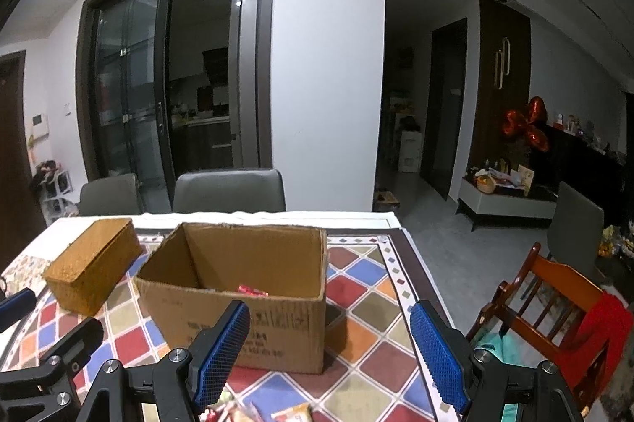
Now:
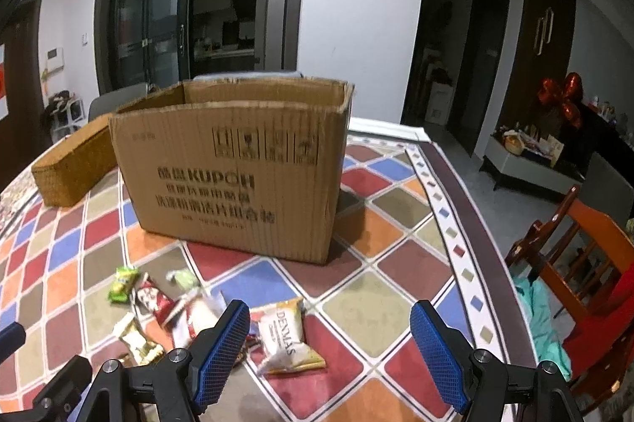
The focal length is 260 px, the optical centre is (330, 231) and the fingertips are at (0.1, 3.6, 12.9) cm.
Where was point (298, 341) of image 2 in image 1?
out of view
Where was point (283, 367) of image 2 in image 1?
out of view
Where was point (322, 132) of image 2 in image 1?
[310, 312]
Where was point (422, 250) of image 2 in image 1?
[393, 349]
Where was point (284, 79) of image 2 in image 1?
[269, 226]
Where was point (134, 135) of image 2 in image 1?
[163, 300]
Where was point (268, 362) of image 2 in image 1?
out of view
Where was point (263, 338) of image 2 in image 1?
out of view
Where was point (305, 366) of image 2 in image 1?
out of view
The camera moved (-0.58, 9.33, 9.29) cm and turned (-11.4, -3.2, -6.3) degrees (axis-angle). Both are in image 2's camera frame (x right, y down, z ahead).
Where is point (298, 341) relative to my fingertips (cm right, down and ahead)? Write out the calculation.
Same point in image 1: out of view, so can't triangulate
Depth by eye ≈ 16.7 cm
Right of the camera ≈ -2.2 cm
Down from the camera ≈ 7.6 cm
From the fingertips = (right, down, depth) - fingertips = (-2.2, 7.6, 16.7) - (0.1, 3.6, 12.9) = (-2.3, 4.0, 3.8) cm
Is that point where the fingertips would close? no
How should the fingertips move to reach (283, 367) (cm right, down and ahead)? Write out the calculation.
Same point in image 1: out of view, so can't triangulate
Depth by eye ≈ 16.4 cm
Right of the camera ≈ -3.3 cm
Down from the camera ≈ 9.7 cm
From the fingertips = (right, down, depth) - fingertips = (-3.3, 9.7, 16.4) - (0.1, 3.6, 12.9) = (-3.4, 6.1, 3.5) cm
Is that point where the fingertips would close? no
